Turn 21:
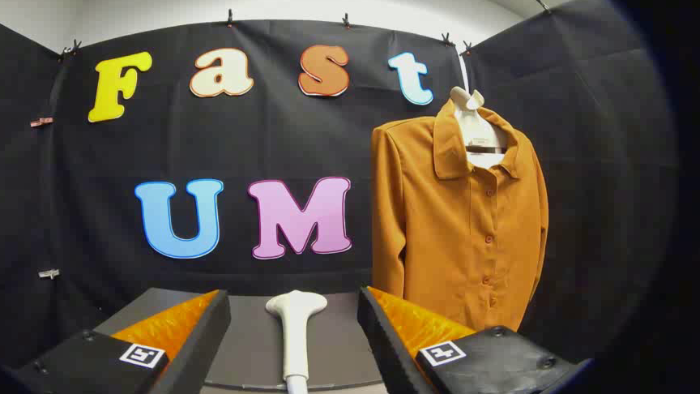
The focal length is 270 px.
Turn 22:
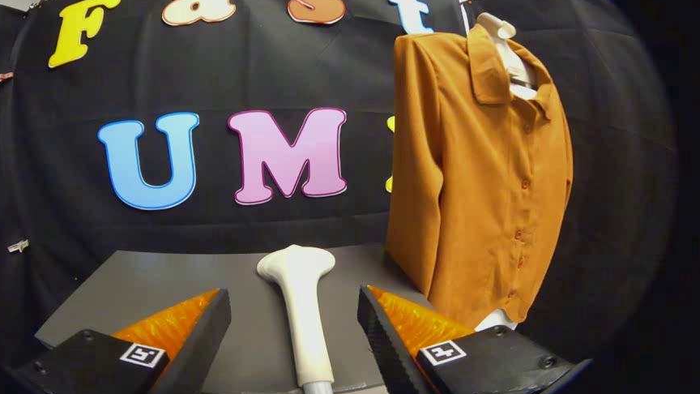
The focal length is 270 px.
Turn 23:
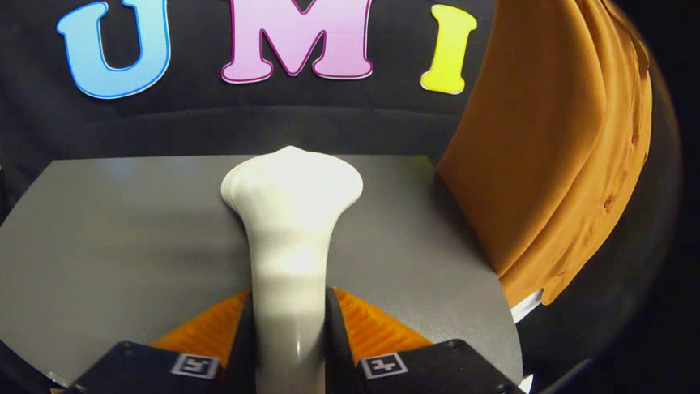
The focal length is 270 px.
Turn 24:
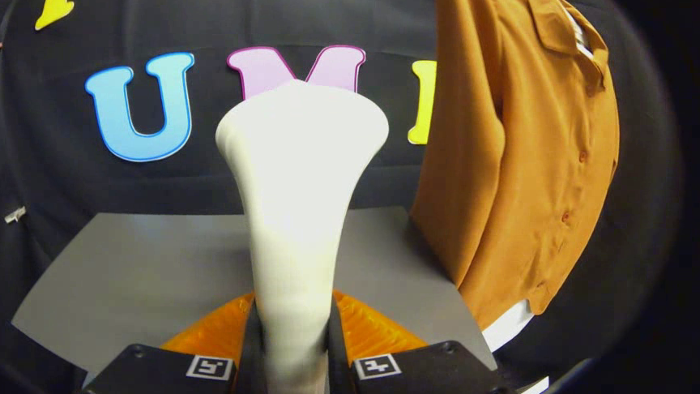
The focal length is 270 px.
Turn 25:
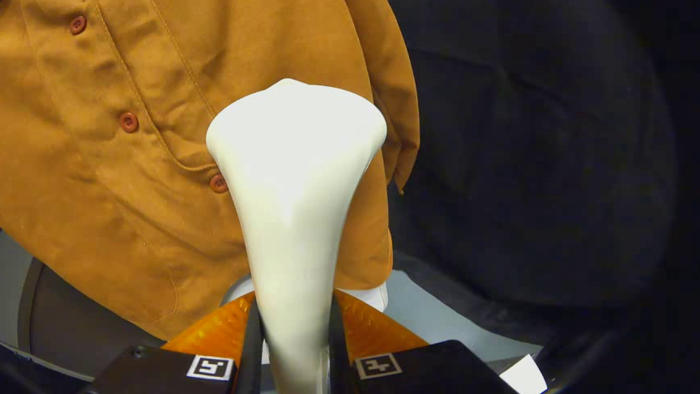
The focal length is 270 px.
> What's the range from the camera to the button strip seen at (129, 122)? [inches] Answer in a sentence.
It's about 4.8 inches away.
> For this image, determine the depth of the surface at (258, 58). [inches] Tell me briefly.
Around 5.7 inches.
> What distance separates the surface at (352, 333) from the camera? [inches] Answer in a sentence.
Its depth is about 3.8 inches.
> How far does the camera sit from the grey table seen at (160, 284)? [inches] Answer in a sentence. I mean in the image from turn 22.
It's 12.4 inches away.
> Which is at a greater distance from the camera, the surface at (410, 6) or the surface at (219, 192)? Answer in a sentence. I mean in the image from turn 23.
The surface at (410, 6) is further away.
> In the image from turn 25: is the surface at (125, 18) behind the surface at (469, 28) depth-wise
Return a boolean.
False
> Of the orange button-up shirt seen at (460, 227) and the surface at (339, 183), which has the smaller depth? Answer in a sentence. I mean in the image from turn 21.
The closer one is the orange button-up shirt seen at (460, 227).
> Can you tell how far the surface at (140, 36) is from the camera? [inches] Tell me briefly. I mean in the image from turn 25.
About 3.8 inches.
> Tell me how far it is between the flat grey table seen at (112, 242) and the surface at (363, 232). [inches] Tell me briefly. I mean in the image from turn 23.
Around 8.4 inches, point to point.
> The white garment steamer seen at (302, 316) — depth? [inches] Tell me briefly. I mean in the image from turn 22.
Around 10.5 inches.
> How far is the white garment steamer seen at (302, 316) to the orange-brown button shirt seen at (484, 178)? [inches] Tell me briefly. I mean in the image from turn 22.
approx 12.2 inches
